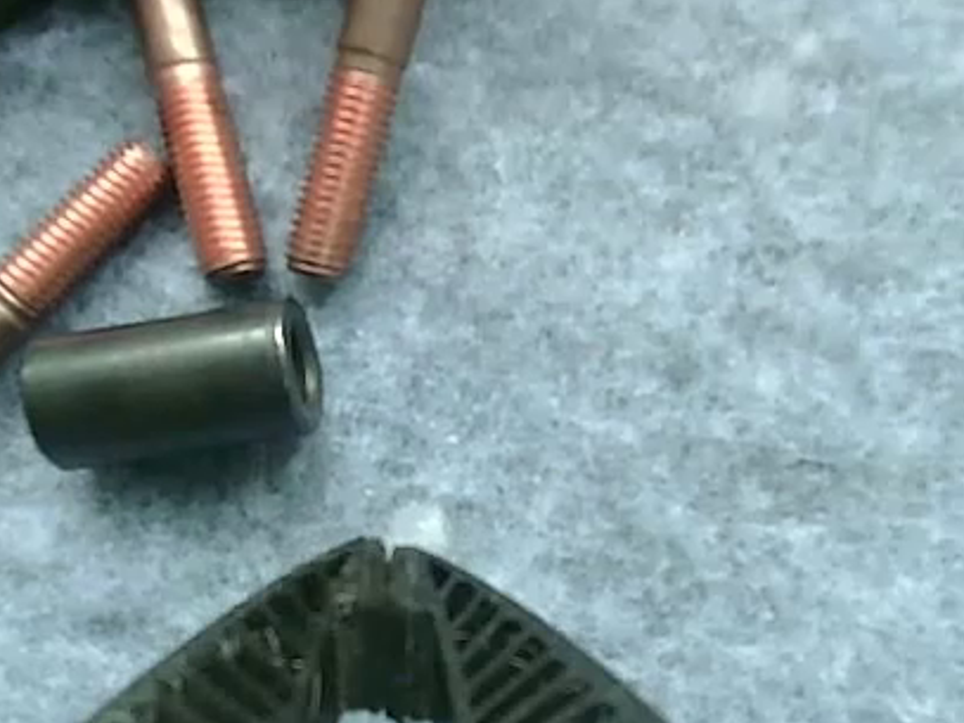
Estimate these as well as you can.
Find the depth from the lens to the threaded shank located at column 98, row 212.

about 0.146 meters

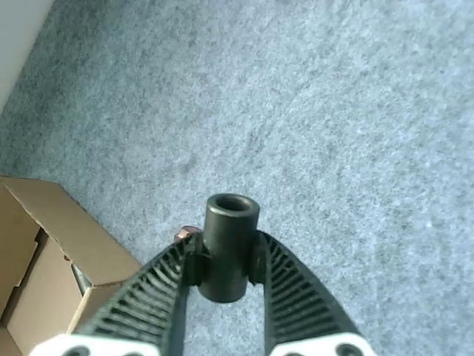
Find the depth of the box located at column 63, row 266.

about 0.293 meters

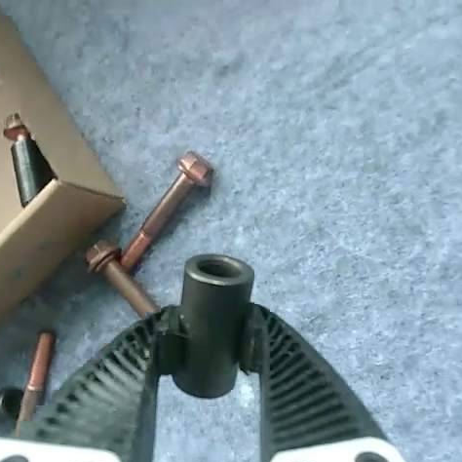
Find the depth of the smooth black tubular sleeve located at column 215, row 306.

about 0.110 meters

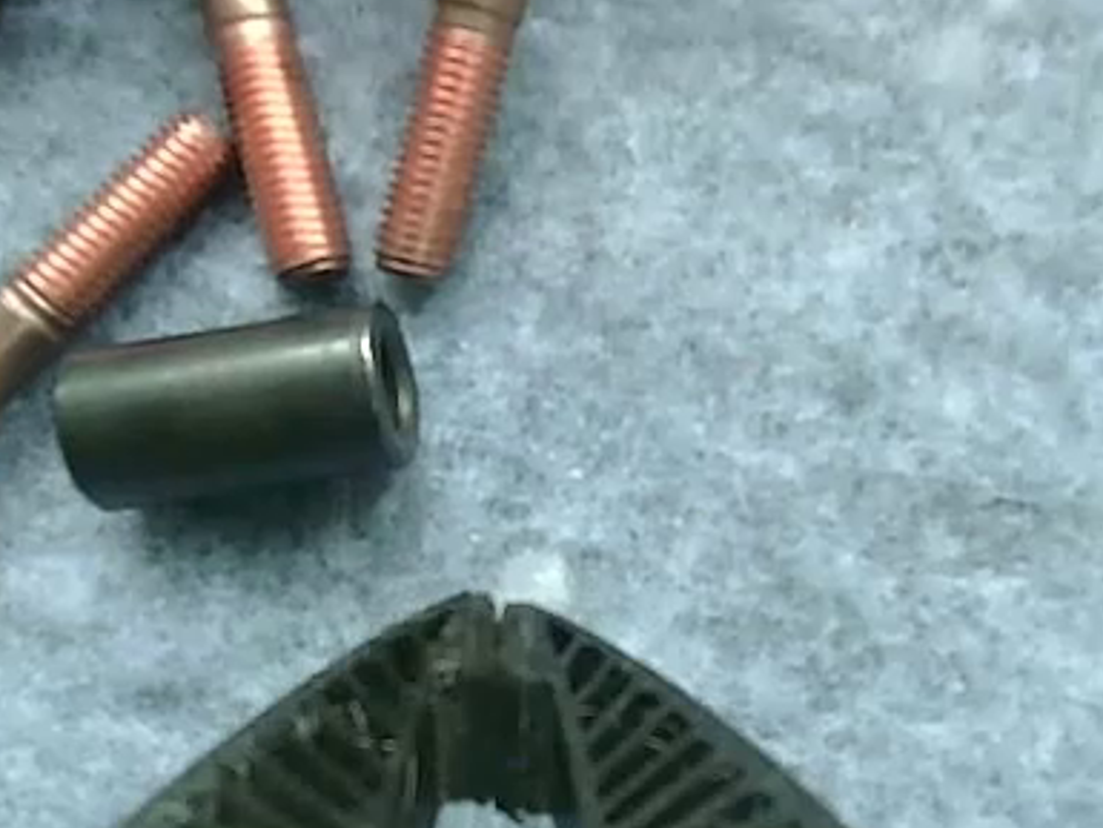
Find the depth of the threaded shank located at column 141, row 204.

about 0.146 meters

